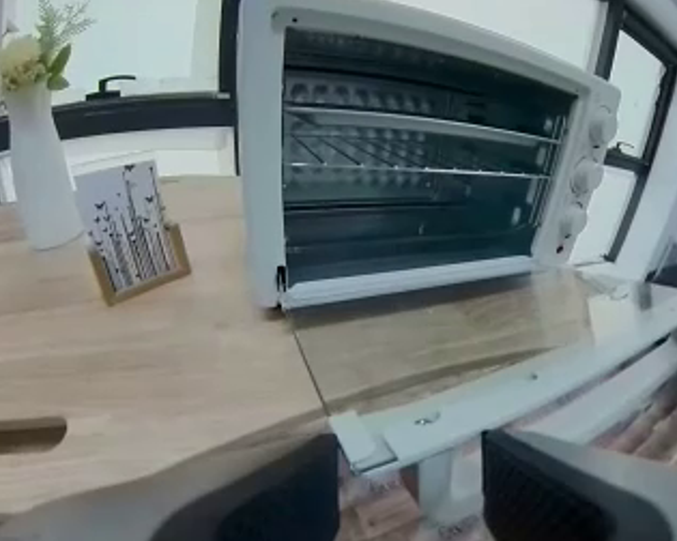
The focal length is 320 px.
Could you figure out which of the spot at pixel (598, 159) and the spot at pixel (185, 454) is farther away? -> spot at pixel (598, 159)
Report the depth value at the spot at pixel (667, 119). (in inches) Leave out the unit. -> 55
How far is the spot at pixel (643, 224) from me, looking through this camera, in inches? Leave out the unit. -> 68
Work out whether the spot at pixel (170, 67) or the spot at pixel (411, 376) is the more distant one. -> spot at pixel (170, 67)
Can you tell how far the spot at pixel (650, 76) is from the camera, in inches? Leave out the unit. -> 50
Give the 3D distance separating the spot at pixel (170, 67) and the spot at pixel (667, 119). (in inches) Leave out the unit. -> 112
